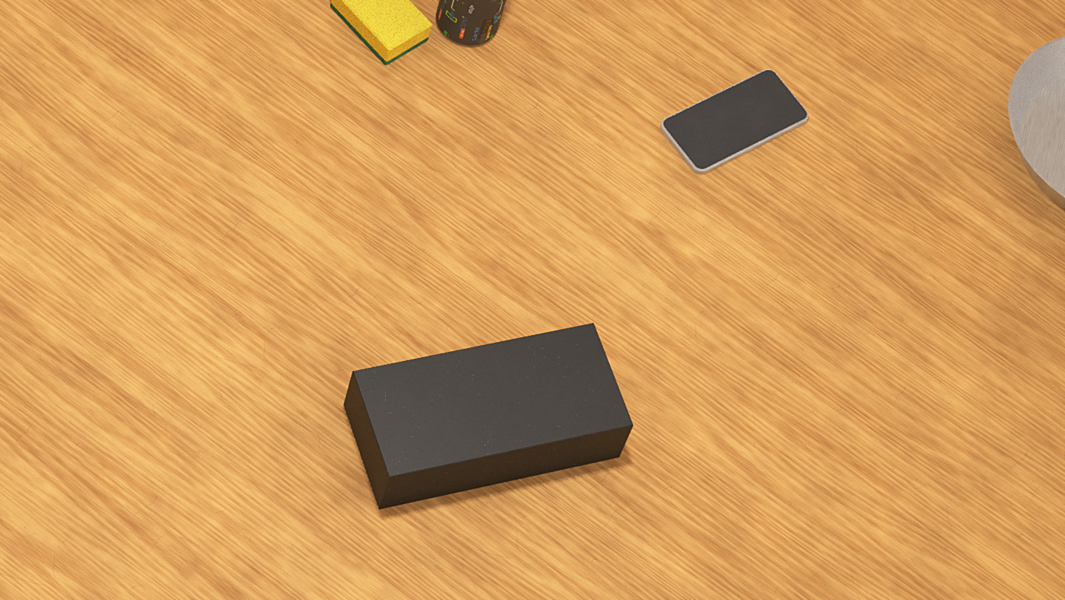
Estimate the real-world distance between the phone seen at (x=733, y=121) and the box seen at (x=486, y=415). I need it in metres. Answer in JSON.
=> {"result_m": 0.49}
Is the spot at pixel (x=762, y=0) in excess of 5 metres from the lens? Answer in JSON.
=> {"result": false}
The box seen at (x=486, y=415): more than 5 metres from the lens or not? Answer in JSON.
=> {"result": false}
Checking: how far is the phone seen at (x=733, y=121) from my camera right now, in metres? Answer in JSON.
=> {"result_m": 3.10}
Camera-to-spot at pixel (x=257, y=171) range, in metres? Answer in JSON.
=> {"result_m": 2.97}
